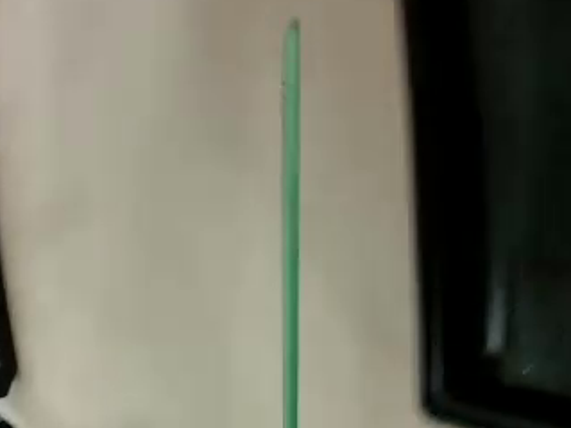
What's the distance to pixel <419, 222> from the camera position? I need it in centimeters. Digits only. 23.2
Please report the distance between the lens and pixel <122, 348>. I need it in centimeters. Digits only. 48.0
closer one? pixel <367, 99> / pixel <224, 260> pixel <367, 99>
Checking: how far is pixel <147, 228> from my camera right now? I need it in centimeters. Digits only. 42.9
